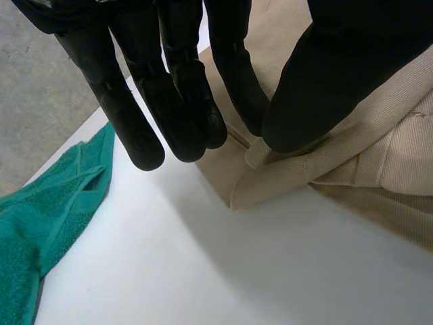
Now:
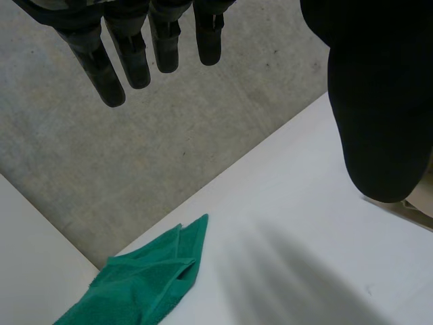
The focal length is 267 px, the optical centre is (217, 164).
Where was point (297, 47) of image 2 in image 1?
out of view
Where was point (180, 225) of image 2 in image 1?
[80, 142]
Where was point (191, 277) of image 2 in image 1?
[102, 187]
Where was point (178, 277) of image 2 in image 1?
[84, 189]
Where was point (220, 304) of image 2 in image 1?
[146, 201]
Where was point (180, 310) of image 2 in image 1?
[93, 227]
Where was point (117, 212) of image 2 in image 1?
out of view
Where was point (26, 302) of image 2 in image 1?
out of view
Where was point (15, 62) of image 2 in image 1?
out of view
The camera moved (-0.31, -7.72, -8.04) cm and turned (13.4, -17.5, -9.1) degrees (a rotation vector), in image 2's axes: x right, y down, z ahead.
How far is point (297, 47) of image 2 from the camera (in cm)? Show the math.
Match in image 1: out of view, so can't triangulate
Depth ≈ 68.8 cm
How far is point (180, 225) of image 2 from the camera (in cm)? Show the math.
Match in image 1: (80, 142)
Lens distortion: small
Corrected for the turn = (80, 142) rotated by (-13.4, 17.5, 9.1) degrees = (171, 191)
Disparity in y = 191 - 225 = -34 px
Pixels from centre = 191 - 164 = 27 px
Depth = (focal length × move down - pixels from centre × move ahead) / disparity = (267 × (-7.72) - 27 × (-8.04)) / (-34) = (-2061.24 - (-217.08)) / (-34) = -1844.16 / (-34) = 54.2 cm
